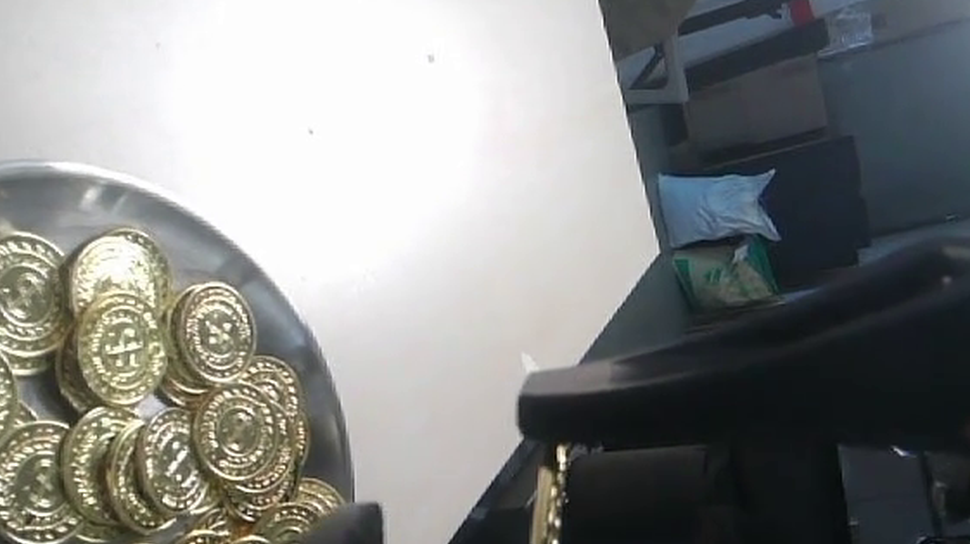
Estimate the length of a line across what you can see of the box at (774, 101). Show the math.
Real span ≈ 58.4 cm
Edges: (688, 123), (822, 90)
Apparent span = sqrt((822 - 688)^2 + (123 - 90)^2) = 138 px
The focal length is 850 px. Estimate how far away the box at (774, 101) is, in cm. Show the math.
Distance = focal length * real span / apparent span = 850 * 58.4 / 138 = 359.7 cm
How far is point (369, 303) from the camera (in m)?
0.397
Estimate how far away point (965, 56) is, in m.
3.396
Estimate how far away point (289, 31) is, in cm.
37.3
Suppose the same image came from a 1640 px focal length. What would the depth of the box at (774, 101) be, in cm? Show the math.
Distance = focal length * real span / apparent span = 1640 * 58.4 / 138 = 694.0 cm
